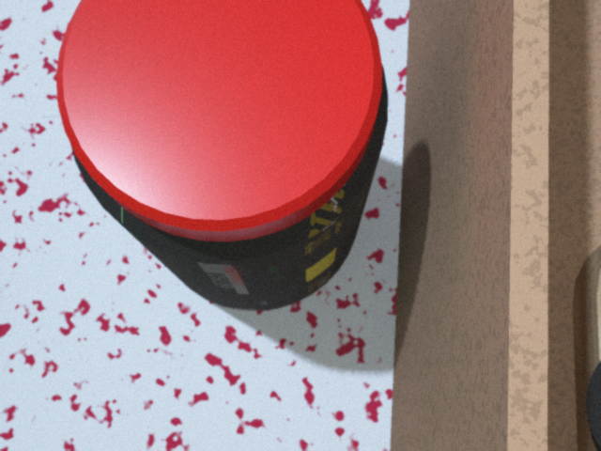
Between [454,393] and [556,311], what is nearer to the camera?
[454,393]

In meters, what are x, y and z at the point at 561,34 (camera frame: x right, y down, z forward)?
(0.101, -0.074, 0.312)

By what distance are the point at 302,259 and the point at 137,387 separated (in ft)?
0.363

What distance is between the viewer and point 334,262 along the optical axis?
0.257 meters

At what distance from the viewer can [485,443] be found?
0.436 ft

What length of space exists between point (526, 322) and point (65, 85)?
0.107 m

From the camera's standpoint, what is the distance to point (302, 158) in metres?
0.167

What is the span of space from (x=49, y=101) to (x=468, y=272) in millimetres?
208

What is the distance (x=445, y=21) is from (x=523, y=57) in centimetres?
8.6

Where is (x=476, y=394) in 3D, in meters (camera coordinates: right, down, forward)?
(0.031, 0.030, 0.143)

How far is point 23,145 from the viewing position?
0.308m

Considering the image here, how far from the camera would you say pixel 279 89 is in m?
0.170

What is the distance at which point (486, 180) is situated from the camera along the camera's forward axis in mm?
146

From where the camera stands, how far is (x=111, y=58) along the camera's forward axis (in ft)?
0.565

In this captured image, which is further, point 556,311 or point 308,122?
point 556,311

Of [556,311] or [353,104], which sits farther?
[556,311]

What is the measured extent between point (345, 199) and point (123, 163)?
0.050 meters

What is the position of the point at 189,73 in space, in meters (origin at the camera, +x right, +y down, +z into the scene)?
(-0.024, -0.032, 0.171)

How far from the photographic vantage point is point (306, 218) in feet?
0.595

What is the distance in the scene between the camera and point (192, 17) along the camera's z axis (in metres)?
0.174
